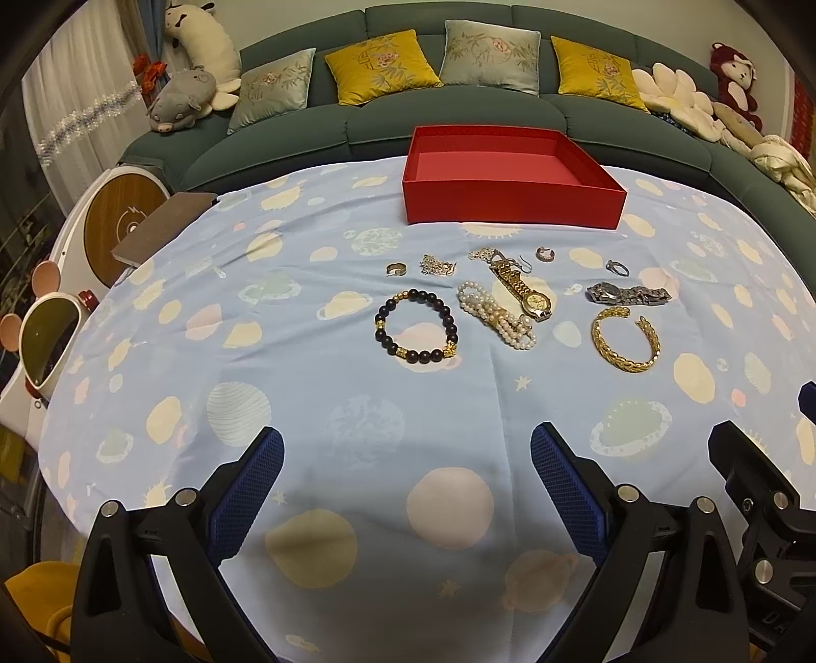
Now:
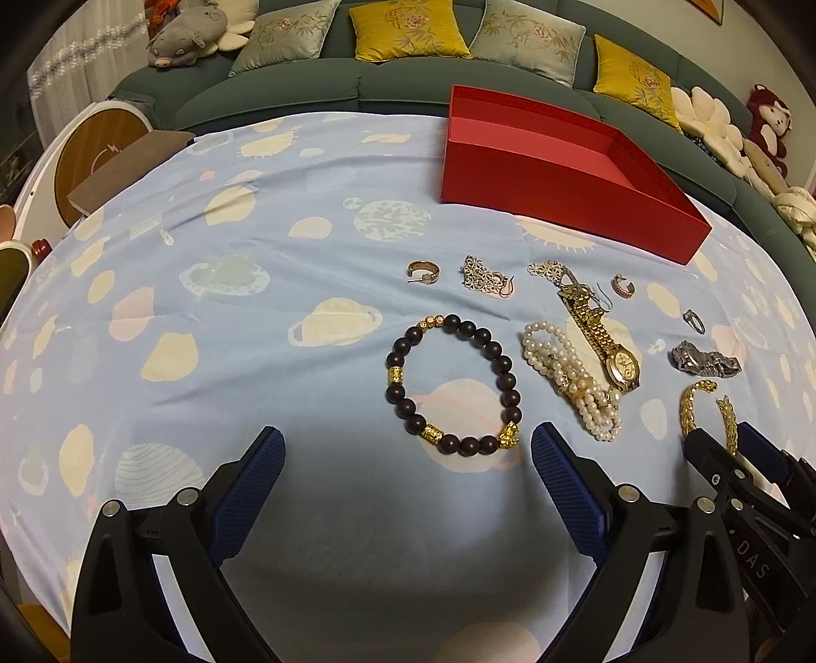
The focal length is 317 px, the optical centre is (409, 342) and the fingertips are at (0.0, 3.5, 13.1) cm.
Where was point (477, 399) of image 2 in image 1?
[430, 332]
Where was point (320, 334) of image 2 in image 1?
[335, 311]
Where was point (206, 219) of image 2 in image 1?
[248, 257]
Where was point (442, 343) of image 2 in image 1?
[408, 307]
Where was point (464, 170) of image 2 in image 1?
[420, 200]
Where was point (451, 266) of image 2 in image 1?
[414, 263]
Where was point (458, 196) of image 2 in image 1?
[420, 217]
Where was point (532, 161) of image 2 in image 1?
[468, 183]
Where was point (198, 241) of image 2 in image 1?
[244, 272]
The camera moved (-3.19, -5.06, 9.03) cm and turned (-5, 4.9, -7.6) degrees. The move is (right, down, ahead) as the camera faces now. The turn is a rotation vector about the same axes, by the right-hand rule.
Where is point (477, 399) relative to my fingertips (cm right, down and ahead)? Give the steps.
In image 1: (430, 332)
Lens distortion: small
With the camera's turn undone = (430, 332) rotated by (5, -4.9, 7.6) degrees = (406, 305)
Parallax in y = 305 - 399 = -94 px
Pixels from centre = 305 - 342 = -37 px
Depth = (focal length × move down - pixels from centre × move ahead) / parallax = (317 × (-5.06) - (-37) × 9.03) / (-94) = (-1604.02 - (-334.11)) / (-94) = -1269.91 / (-94) = 13.5 cm
Right of the camera = (x - centre x) × depth / focal length = (477 - 409) × 13.5 / 317 = 2.9 cm
Down from the camera = (y - centre y) × depth / focal length = (399 - 342) × 13.5 / 317 = 2.4 cm
Offset = (right, down, depth) - fingertips = (2.9, 2.4, 13.5) - (0.0, 3.5, 13.1) = (2.9, -1.1, 0.4) cm
Between the fingers? maybe
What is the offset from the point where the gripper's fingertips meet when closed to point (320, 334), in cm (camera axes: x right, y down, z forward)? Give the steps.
In image 1: (335, 311)
Lens distortion: small
With the camera's turn undone = (335, 311) rotated by (5, -4.9, 7.6) degrees = (311, 270)
Parallax in y = 270 - 334 = -64 px
Pixels from centre = 270 - 342 = -72 px
Depth = (focal length × move down - pixels from centre × move ahead) / parallax = (317 × (-5.06) - (-72) × 9.03) / (-64) = (-1604.02 - (-650.16)) / (-64) = -953.86 / (-64) = 14.9 cm
Right of the camera = (x - centre x) × depth / focal length = (320 - 409) × 14.9 / 317 = -4.2 cm
Down from the camera = (y - centre y) × depth / focal length = (334 - 342) × 14.9 / 317 = -0.4 cm
Offset = (right, down, depth) - fingertips = (-4.2, -0.4, 14.9) - (0.0, 3.5, 13.1) = (-4.2, -3.9, 1.8) cm
Between the fingers? no
